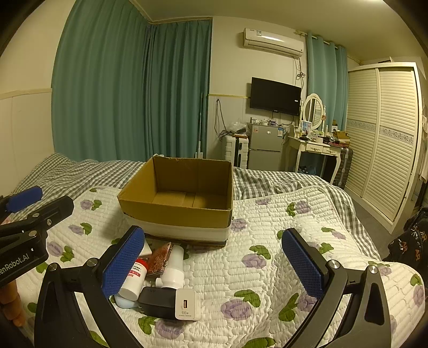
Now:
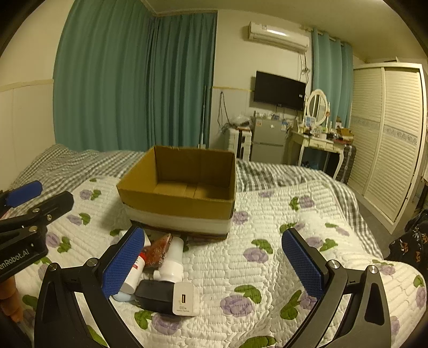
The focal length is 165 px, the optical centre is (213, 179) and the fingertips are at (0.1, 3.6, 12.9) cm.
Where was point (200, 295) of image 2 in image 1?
[201, 301]
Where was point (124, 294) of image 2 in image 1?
[128, 301]
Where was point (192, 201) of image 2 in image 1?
[190, 210]
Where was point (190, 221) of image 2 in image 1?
[190, 230]
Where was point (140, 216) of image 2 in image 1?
[141, 225]
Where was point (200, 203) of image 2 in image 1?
[199, 212]
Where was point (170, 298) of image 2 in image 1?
[172, 304]
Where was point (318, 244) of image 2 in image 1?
[315, 247]
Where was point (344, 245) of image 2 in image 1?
[340, 248]
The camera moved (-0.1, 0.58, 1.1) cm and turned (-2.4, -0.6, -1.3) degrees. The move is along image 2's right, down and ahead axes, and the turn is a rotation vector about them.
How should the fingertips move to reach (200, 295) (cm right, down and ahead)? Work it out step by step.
Same point in image 1: (201, 301)
Lens distortion: too large to triangulate
Estimated depth ≈ 21.6 cm
Right of the camera ≈ -2.2 cm
Down from the camera ≈ 18.5 cm
Offset = (right, down, depth) - fingertips = (-2.2, 18.5, 21.6) - (0.1, 3.6, 12.9) = (-2.3, 14.9, 8.7) cm
Is that point where the fingertips would close? no
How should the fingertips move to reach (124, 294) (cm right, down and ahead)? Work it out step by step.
Same point in image 1: (128, 301)
Lens distortion: too large to triangulate
Estimated depth ≈ 18.5 cm
Right of the camera ≈ -14.1 cm
Down from the camera ≈ 18.1 cm
Offset = (right, down, depth) - fingertips = (-14.1, 18.1, 18.5) - (0.1, 3.6, 12.9) = (-14.2, 14.5, 5.6) cm
Is that point where the fingertips would close? no
